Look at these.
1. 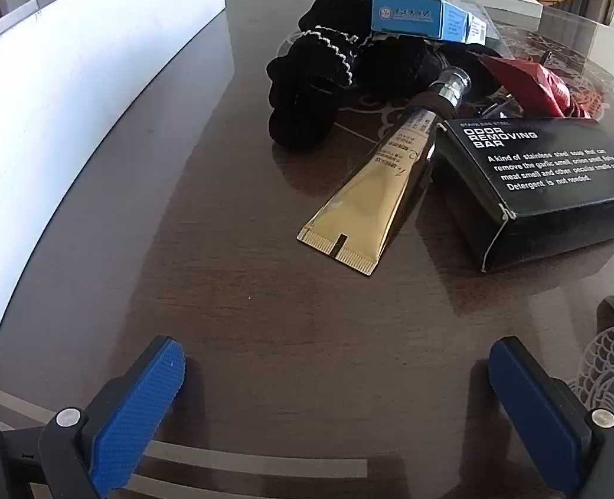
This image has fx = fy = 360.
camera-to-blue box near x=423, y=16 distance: 147 mm
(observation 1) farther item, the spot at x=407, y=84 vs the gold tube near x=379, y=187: the spot at x=407, y=84
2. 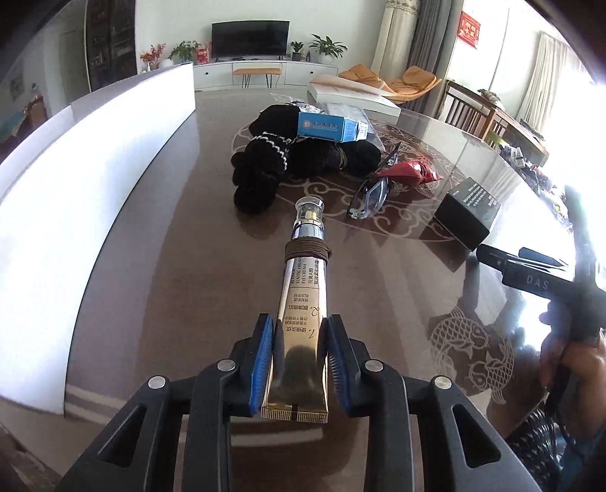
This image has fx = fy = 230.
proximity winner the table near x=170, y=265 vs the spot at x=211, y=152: the table near x=170, y=265
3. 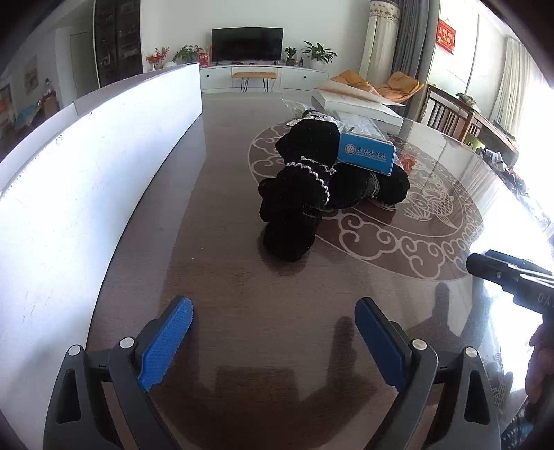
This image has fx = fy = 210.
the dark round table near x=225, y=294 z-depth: 121 mm
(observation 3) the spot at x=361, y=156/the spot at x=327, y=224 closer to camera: the spot at x=361, y=156
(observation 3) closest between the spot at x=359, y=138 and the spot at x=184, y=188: the spot at x=359, y=138
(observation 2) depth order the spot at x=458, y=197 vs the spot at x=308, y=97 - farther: the spot at x=308, y=97
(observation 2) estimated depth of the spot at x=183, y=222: 167 mm
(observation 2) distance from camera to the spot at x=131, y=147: 169 mm
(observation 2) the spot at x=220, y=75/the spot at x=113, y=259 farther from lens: the spot at x=220, y=75
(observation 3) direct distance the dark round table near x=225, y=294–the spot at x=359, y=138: 134 mm
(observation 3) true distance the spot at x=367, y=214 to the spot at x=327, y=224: 44 mm
